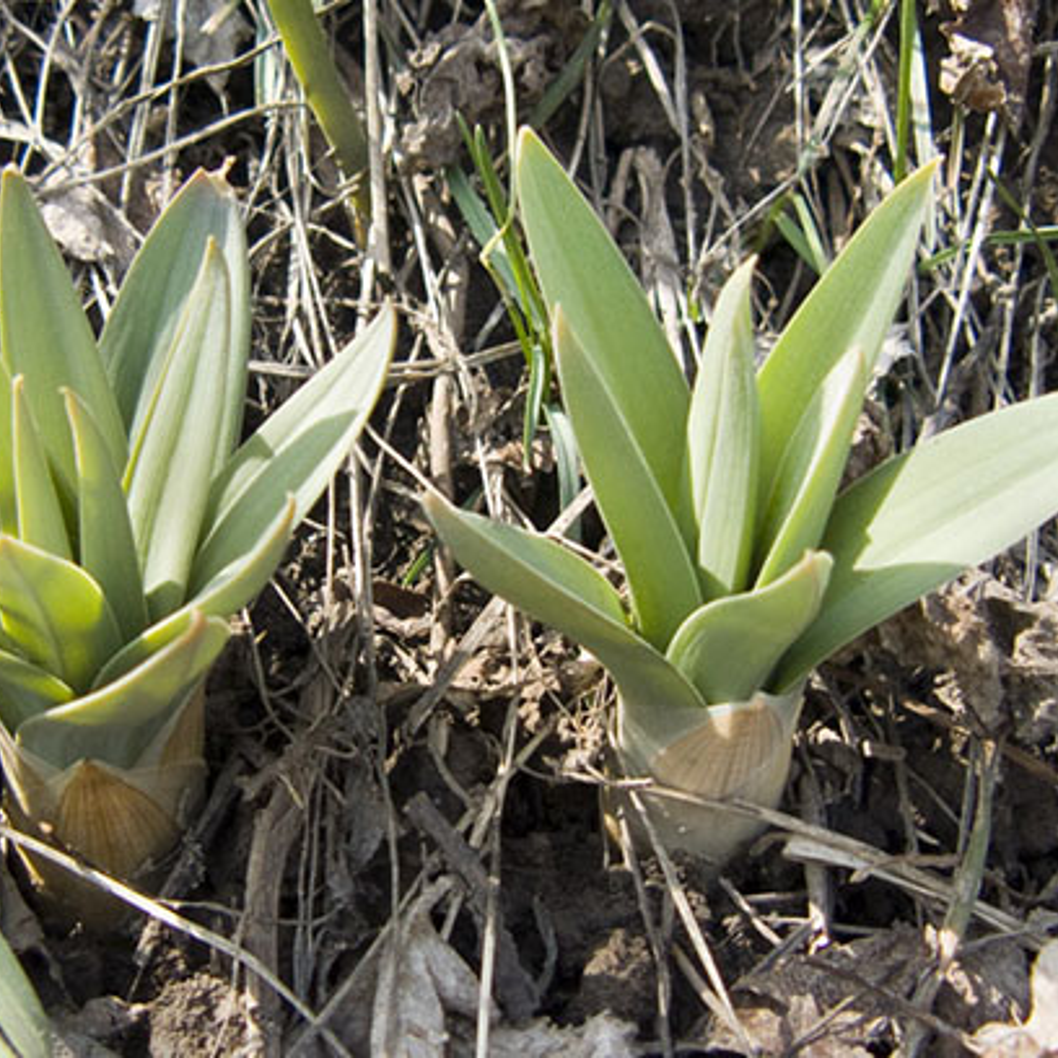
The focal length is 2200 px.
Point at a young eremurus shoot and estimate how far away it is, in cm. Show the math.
Location: (71, 504)
Edge pixels: (9, 172), (138, 872)
Apparent size = √((138 − 9)² + (872 − 172)²) = 712 px
Actual size ≈ 12.2 cm
Distance = focal length × actual size ÷ apparent size = 2200 × 12.2 ÷ 712 = 37.7 cm
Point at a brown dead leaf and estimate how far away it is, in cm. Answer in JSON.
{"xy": [997, 654], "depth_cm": 40.9}
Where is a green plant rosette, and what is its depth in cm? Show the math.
Location: (753, 501)
Edge pixels: (613, 729), (929, 169)
Apparent size = √((929 − 613)² + (729 − 169)²) = 643 px
Actual size ≈ 10.8 cm
Distance = focal length × actual size ÷ apparent size = 2200 × 10.8 ÷ 643 = 37.0 cm
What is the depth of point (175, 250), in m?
0.407
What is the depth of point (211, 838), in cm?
41.4
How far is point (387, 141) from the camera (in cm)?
48.6
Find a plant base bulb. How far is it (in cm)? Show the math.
Location: (107, 815)
Edge pixels: (27, 867), (200, 750)
Apparent size = √((200 − 27)² + (867 − 750)²) = 209 px
Actual size ≈ 3.7 cm
Distance = focal length × actual size ÷ apparent size = 2200 × 3.7 ÷ 209 = 38.9 cm
